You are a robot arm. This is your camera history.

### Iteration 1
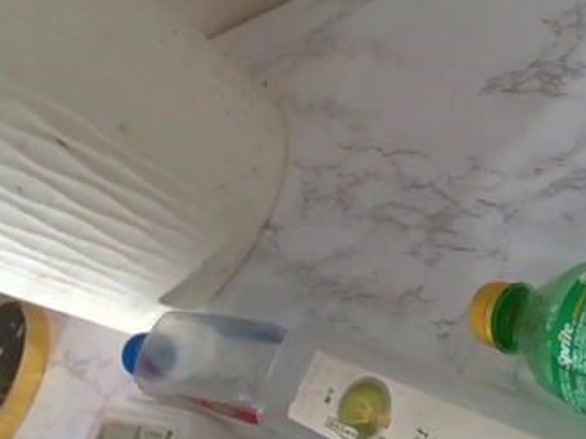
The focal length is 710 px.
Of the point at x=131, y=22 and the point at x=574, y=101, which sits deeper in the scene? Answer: point at x=131, y=22

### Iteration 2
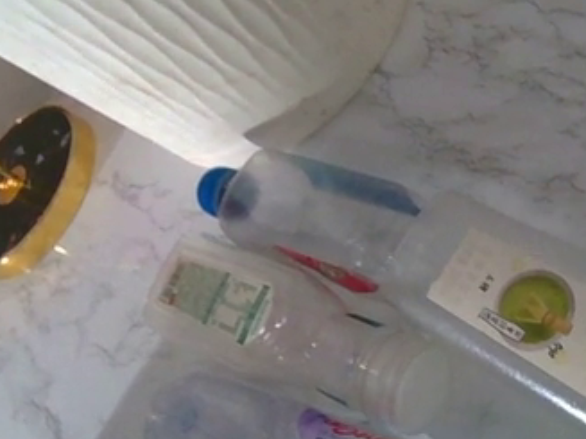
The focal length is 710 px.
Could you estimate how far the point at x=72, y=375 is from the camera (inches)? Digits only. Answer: 19
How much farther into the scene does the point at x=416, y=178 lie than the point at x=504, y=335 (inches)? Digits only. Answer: 5
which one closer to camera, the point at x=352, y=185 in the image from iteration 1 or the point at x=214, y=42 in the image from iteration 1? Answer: point at x=352, y=185 in the image from iteration 1
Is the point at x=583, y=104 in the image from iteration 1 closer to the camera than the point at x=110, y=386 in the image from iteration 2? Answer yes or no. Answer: Yes
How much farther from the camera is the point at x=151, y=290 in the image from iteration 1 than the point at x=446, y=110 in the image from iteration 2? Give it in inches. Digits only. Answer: 4
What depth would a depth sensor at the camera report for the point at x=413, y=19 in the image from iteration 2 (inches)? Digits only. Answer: 17
